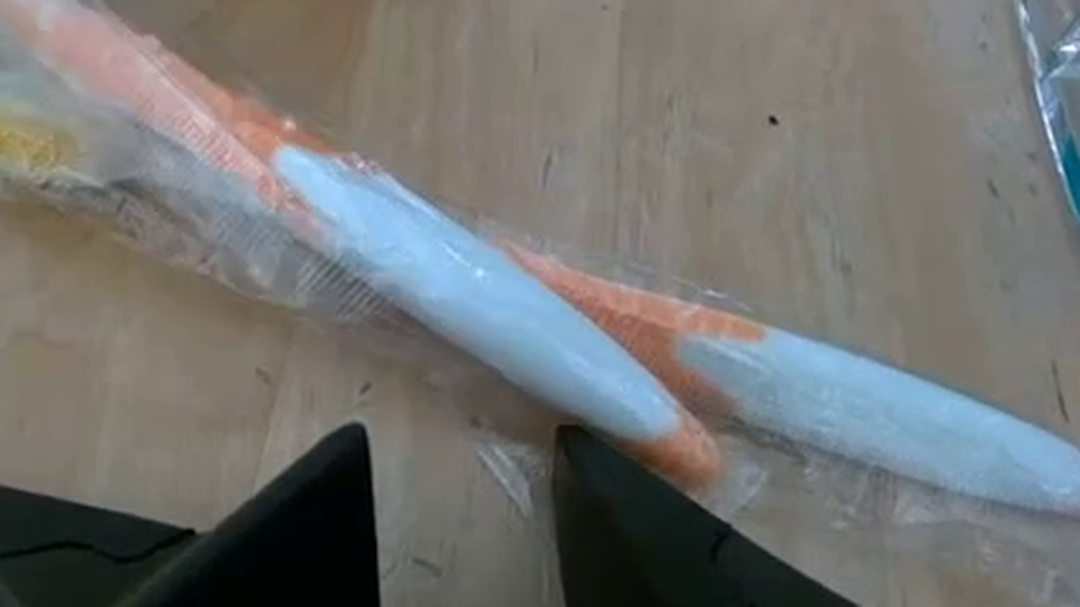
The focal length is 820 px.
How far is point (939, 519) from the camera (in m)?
0.107
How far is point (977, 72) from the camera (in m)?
0.154
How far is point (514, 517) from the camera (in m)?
0.101
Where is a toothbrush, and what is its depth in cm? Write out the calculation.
Position in the image: (742, 367)
Opposite edges: (807, 444), (836, 350)
Apparent span = sqrt((836 - 807)**2 + (444 - 350)**2) = 98 px
Actual span ~ 1.3 cm
Distance from the camera = focal length * actual span / apparent span = 820 * 1.3 / 98 = 10.9 cm
